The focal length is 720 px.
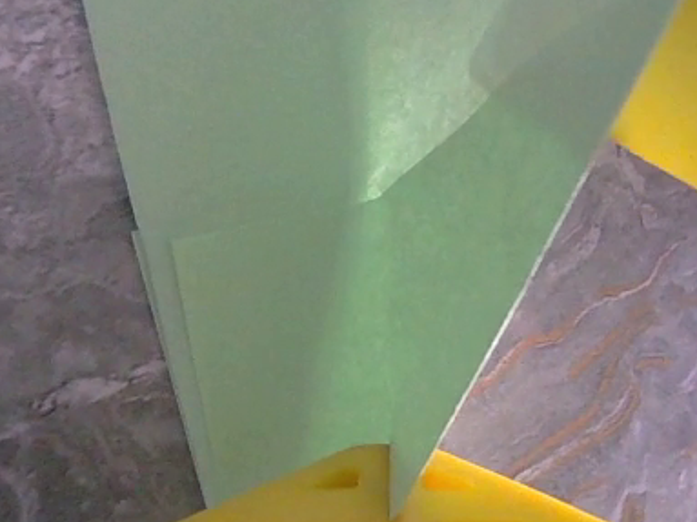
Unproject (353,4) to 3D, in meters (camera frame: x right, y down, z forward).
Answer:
(0.001, -0.040, 0.108)

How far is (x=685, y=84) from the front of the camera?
63 millimetres

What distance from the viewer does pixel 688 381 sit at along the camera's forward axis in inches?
5.34

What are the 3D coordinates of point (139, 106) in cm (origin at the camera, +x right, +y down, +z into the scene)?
(-2.9, -2.1, 9.8)

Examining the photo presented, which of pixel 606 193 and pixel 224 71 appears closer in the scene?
pixel 224 71

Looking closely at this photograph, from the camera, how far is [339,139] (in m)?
0.109

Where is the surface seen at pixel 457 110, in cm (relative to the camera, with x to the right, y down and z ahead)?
(1.8, -2.5, 11.6)

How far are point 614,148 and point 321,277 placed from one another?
0.060 metres

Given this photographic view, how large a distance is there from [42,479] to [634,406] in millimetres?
99

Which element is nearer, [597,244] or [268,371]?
[268,371]

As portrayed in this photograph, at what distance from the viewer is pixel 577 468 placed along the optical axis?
128 mm

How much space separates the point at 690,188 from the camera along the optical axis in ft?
0.439

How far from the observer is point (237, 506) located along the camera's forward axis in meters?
0.075

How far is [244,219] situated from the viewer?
105 mm

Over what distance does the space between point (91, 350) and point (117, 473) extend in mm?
18

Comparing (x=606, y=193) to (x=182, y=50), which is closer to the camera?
(x=182, y=50)

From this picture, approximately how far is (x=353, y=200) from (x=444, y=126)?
0.020 meters

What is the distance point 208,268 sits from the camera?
0.103m

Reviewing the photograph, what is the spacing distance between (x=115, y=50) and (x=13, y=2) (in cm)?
1.4

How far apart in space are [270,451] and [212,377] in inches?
0.56

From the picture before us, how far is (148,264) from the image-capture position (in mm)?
100
